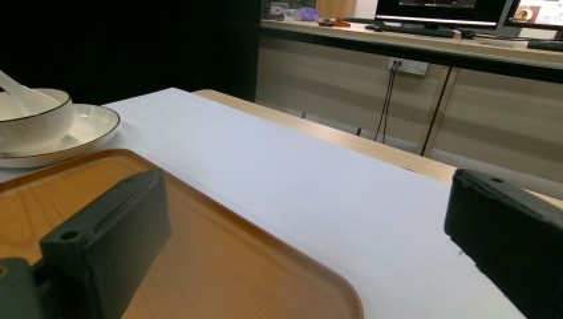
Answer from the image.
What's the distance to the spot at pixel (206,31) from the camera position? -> Its depth is about 1152 mm.
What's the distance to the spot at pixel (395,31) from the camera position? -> Its depth is about 1396 mm.
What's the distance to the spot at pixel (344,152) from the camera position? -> Its depth is about 451 mm.
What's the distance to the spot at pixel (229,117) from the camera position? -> Its depth is about 546 mm.
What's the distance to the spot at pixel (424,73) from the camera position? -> Its depth is about 1298 mm.
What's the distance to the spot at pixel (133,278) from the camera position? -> Its depth is about 69 mm.
